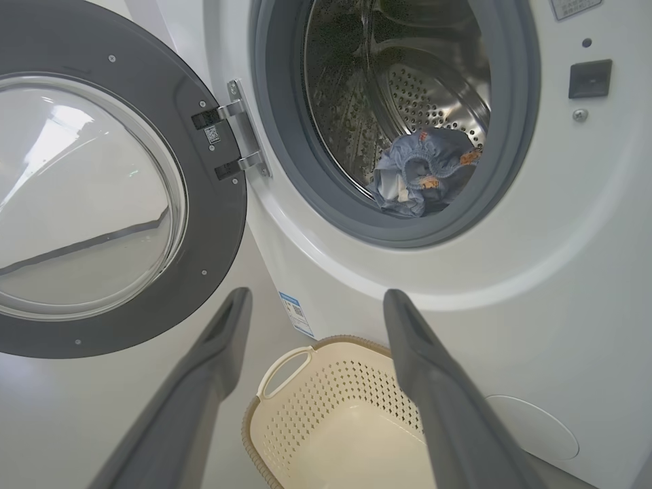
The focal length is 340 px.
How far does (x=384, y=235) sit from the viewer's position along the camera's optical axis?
42.9 cm

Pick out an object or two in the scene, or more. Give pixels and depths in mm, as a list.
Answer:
- washing machine [621, 224]: 236 mm
- basket [342, 422]: 558 mm
- clothes [420, 172]: 423 mm

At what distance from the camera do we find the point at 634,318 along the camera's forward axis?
0.259 meters

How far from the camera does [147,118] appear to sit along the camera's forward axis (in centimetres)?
41.9

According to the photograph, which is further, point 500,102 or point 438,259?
point 438,259

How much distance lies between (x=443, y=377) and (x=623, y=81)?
0.812 feet

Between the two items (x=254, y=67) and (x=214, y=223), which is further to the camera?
(x=214, y=223)

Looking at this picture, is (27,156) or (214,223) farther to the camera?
(214,223)

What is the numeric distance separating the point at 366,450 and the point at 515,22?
552 millimetres

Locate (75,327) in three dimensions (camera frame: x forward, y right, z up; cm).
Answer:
(44.4, -36.0, -11.8)

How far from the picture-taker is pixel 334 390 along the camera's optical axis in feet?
1.849

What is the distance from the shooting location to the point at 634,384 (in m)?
0.282

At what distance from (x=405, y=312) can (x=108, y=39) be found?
479 millimetres

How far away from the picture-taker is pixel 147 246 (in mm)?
459

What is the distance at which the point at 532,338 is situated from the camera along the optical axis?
33.1 centimetres

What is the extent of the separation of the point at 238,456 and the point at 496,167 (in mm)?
573

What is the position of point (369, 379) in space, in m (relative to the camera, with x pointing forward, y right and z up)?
(0.543, 0.070, -0.225)

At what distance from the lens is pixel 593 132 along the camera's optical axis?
0.237 meters
